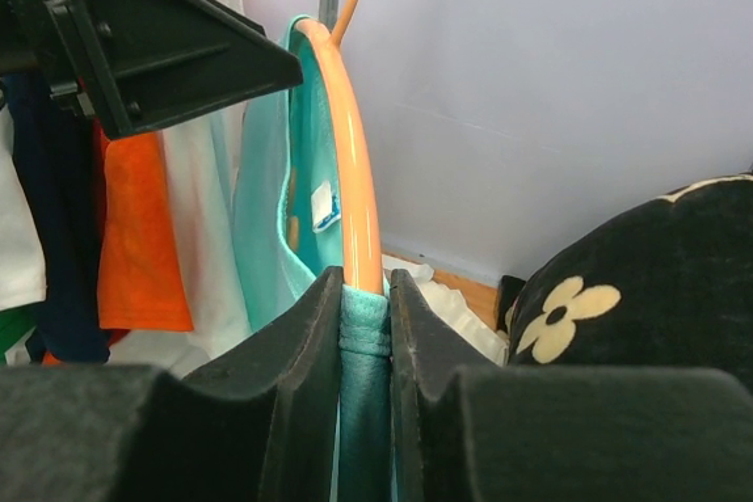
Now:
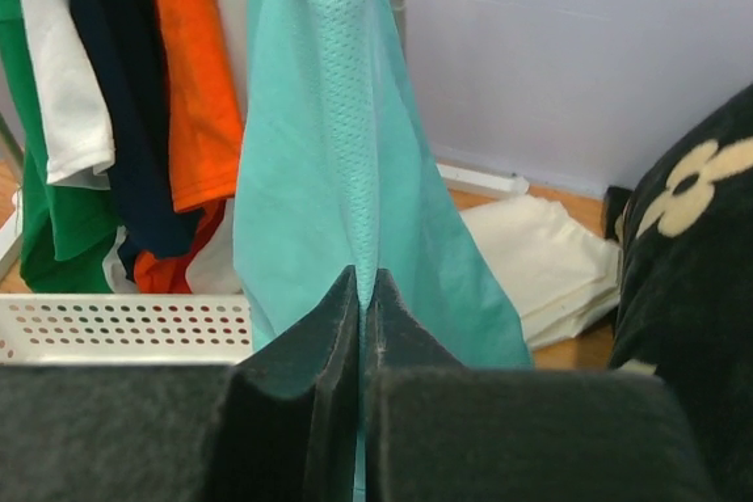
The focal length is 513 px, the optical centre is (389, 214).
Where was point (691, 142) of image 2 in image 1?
[565, 270]
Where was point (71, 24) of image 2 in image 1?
[14, 174]
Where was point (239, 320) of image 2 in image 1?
hidden
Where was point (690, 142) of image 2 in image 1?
[564, 269]
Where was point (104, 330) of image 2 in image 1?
hidden
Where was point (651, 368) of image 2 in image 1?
hidden
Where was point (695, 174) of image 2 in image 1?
[564, 308]
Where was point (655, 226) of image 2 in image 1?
[530, 349]
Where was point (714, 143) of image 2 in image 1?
[580, 280]
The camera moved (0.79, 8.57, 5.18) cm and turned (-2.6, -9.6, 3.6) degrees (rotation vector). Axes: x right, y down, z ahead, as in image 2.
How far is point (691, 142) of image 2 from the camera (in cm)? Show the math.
Match in image 1: (565, 270)
Lens distortion: small
Corrected for the turn = (565, 270) rotated by (2.6, 9.6, -3.6) degrees = (670, 235)
Disparity in y = 235 - 142 = 93 px
Pixels from centre = 235 - 214 = 21 px
Depth = (focal length * move down - pixels from centre * move ahead) / disparity = (513 * 8.57 - 21 * 5.18) / 93 = (4396.41 - 108.78) / 93 = 4287.63 / 93 = 46.1 cm
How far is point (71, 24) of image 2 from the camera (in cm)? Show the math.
Match in image 1: (14, 174)
Lens distortion: small
Corrected for the turn = (14, 174) rotated by (2.6, 9.6, -3.6) degrees = (129, 174)
Disparity in y = 174 - 24 = 150 px
Pixels from centre = 174 - 214 = -40 px
Depth = (focal length * move down - pixels from centre * move ahead) / disparity = (513 * 8.57 - (-40) * 5.18) / 150 = (4396.41 - (-207.2)) / 150 = 4603.61 / 150 = 30.7 cm
